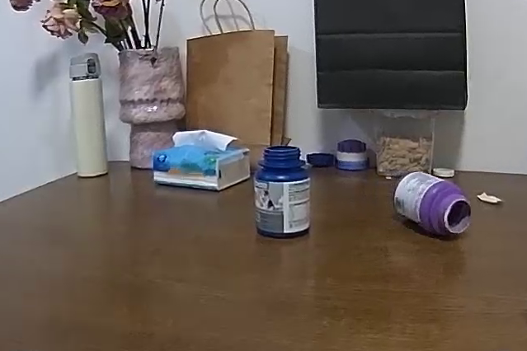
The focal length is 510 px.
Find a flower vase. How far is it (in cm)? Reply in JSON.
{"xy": [151, 106], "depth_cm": 93.6}
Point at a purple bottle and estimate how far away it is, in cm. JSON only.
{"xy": [432, 205], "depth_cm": 54.1}
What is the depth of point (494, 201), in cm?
69.1
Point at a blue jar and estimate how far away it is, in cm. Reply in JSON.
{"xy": [281, 192], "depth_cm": 55.3}
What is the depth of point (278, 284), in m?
0.453
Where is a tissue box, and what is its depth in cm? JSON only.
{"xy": [200, 160], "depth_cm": 78.9}
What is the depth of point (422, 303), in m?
0.406
